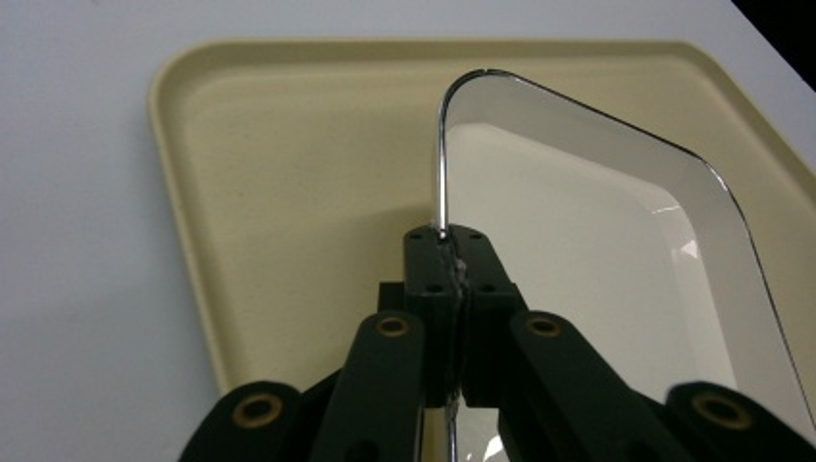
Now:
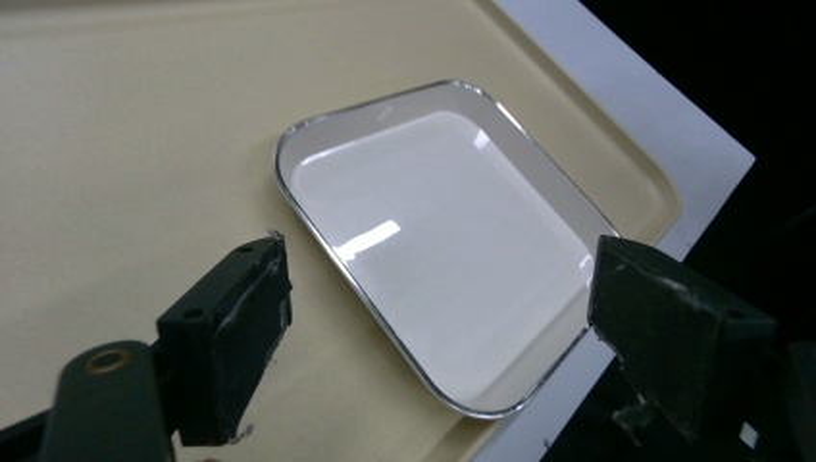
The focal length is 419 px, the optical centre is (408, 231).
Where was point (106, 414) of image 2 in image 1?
on the gripper
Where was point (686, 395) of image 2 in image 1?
on the gripper
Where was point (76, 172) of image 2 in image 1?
[373, 244]
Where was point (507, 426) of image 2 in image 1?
out of view
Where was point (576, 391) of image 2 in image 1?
out of view
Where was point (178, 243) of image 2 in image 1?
hidden
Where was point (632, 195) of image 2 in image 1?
out of view
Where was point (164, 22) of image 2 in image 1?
[435, 78]
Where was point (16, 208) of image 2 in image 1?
[328, 281]
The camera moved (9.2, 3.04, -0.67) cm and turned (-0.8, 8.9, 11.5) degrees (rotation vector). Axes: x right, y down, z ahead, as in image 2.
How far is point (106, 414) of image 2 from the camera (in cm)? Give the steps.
In image 1: it moves with the camera, so can't triangulate
Depth by eye: about 5.1 cm
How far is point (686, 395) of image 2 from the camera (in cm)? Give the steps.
In image 1: it moves with the camera, so can't triangulate
Depth by eye: about 6.9 cm
